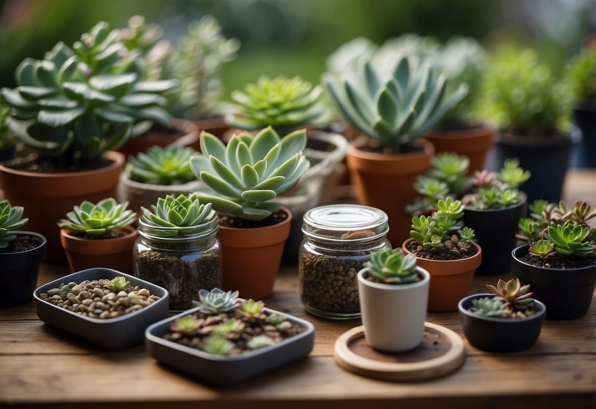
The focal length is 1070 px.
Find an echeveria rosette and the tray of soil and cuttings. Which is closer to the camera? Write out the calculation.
Echeveria rosette: pixel (394, 100), depth ≈ 121.6 cm
Tray of soil and cuttings: pixel (228, 338), depth ≈ 97.4 cm
Comparison: 97.4 < 121.6
Closer to the camera: tray of soil and cuttings
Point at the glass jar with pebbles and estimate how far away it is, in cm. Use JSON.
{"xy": [179, 248], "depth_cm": 107.7}
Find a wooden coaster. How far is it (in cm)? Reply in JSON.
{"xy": [402, 364], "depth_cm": 96.9}
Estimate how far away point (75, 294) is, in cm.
105.5
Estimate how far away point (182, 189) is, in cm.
119.7
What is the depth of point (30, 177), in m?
1.190
